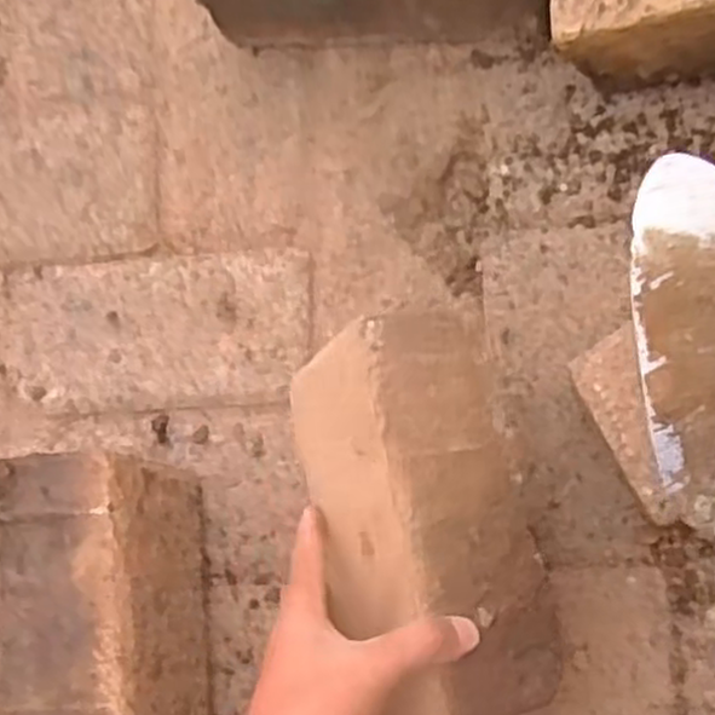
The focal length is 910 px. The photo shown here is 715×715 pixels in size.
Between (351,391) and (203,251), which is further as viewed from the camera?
(203,251)

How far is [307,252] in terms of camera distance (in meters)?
0.627

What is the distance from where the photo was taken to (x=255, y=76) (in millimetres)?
665

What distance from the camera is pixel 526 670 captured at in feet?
1.401

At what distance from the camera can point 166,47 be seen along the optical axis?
0.690 metres

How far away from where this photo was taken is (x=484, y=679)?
1.368ft

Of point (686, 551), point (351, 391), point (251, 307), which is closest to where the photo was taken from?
point (351, 391)

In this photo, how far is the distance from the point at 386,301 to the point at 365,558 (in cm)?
19.6

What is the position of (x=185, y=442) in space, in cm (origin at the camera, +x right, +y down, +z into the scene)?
(-10.9, 5.9, 61.3)

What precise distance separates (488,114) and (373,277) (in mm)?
126

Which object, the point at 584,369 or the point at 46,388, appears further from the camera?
the point at 46,388

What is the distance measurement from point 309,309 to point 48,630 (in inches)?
9.94

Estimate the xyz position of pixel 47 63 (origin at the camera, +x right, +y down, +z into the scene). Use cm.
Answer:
(-20.7, -19.3, 71.2)

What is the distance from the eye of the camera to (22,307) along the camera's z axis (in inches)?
26.44

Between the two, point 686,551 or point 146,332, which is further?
point 146,332

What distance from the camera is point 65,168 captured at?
68.7cm

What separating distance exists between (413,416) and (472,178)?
0.212 metres

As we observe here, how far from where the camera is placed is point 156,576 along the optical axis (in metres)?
0.523

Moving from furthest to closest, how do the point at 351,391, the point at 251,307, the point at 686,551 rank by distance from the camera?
1. the point at 251,307
2. the point at 686,551
3. the point at 351,391

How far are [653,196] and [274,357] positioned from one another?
31.5 centimetres

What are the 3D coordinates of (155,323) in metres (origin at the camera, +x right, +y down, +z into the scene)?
(-0.129, -0.017, 0.637)

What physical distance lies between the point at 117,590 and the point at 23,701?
0.077 m

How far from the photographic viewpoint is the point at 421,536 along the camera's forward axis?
1.418 feet
